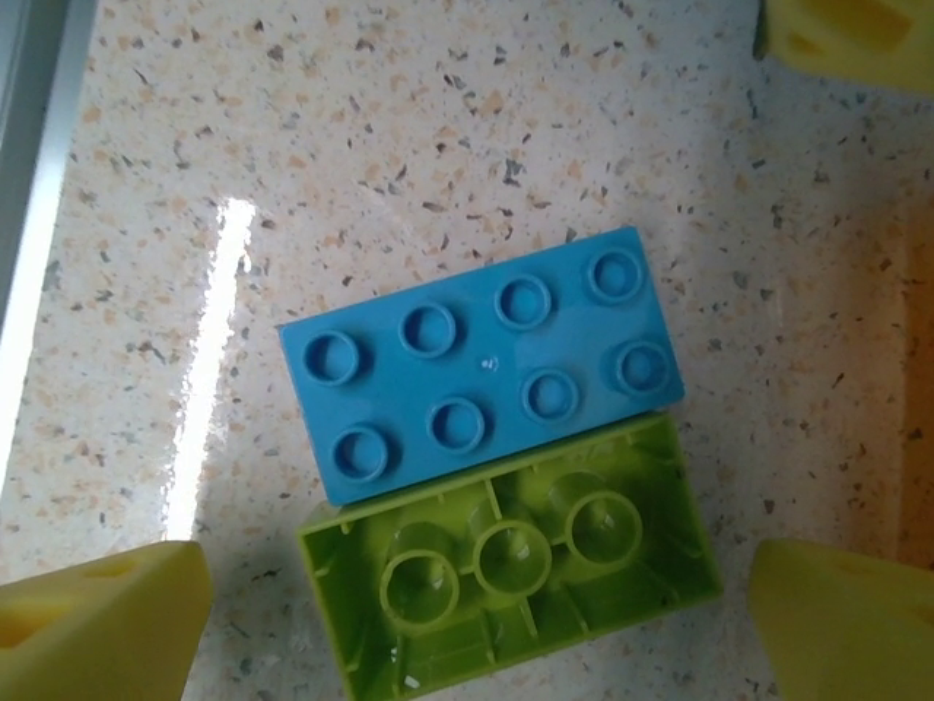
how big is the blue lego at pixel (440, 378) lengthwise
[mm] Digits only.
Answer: 63
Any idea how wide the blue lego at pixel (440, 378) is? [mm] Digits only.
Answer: 31
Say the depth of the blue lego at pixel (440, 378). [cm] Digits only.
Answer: 9.5
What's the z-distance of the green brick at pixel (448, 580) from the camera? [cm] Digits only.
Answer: 9.6
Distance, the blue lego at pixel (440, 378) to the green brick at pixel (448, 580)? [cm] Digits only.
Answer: 3.4
